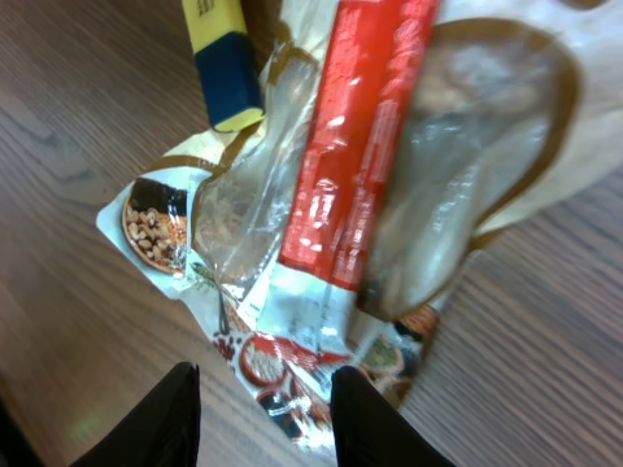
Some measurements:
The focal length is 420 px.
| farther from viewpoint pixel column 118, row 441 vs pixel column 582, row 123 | pixel column 582, row 123 |
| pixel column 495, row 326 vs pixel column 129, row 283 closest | pixel column 495, row 326 |
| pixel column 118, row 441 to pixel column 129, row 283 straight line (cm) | 18.5 |
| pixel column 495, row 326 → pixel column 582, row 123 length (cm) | 7.3 |
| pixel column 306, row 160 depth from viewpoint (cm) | 13.3 |
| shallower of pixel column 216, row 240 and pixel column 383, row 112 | pixel column 383, row 112 |
